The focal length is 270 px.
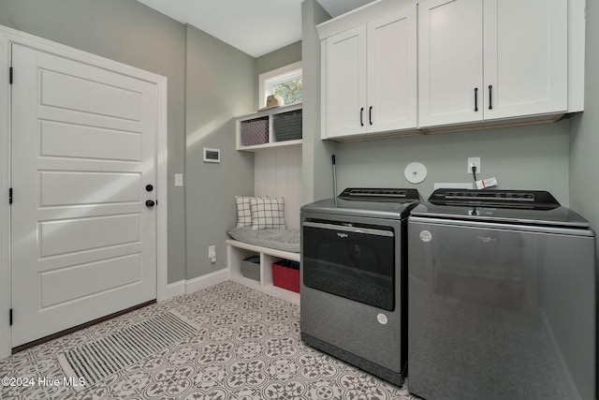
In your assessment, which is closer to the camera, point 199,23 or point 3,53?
point 3,53

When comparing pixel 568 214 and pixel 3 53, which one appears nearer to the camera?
pixel 568 214

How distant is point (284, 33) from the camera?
9.05 ft

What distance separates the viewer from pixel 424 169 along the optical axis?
2059mm

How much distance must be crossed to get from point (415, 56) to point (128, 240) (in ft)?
8.66

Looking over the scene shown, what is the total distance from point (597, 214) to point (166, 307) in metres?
2.89

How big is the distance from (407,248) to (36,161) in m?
2.44

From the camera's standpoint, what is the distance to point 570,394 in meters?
1.06

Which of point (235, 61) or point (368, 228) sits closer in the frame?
point (368, 228)

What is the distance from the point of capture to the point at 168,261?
2529 mm

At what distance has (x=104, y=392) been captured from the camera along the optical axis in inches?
55.5

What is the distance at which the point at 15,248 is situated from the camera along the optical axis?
1738 mm

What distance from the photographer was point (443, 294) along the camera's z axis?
4.19 ft

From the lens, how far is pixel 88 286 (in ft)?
6.75

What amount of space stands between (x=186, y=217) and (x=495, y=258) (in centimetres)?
248

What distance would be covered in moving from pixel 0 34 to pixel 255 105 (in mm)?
2130

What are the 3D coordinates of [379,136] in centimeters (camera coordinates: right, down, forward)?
(65, -52, 218)

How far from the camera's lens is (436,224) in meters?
1.29

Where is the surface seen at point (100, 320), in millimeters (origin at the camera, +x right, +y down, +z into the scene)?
(-1567, 952, 2109)

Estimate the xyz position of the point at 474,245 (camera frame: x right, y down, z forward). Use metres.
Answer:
(0.79, 0.21, 1.20)

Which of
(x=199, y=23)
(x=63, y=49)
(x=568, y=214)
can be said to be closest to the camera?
(x=568, y=214)

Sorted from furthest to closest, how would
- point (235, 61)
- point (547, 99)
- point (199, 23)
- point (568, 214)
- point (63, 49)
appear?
point (235, 61), point (199, 23), point (63, 49), point (547, 99), point (568, 214)

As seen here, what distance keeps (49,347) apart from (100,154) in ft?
4.53
